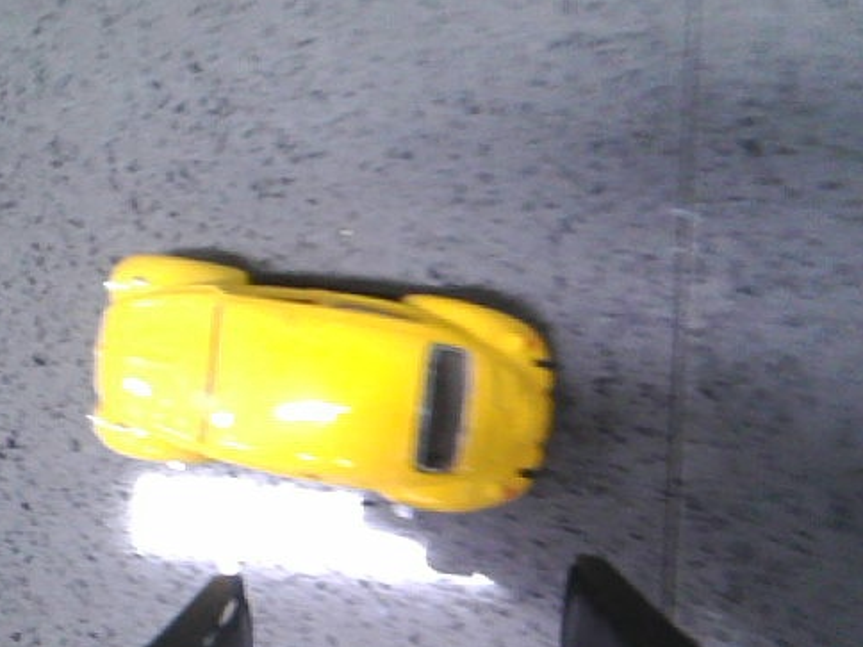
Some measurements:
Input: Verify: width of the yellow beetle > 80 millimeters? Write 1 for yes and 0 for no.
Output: 0
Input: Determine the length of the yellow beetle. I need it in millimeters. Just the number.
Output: 105
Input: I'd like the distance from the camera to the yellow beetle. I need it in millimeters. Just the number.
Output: 180
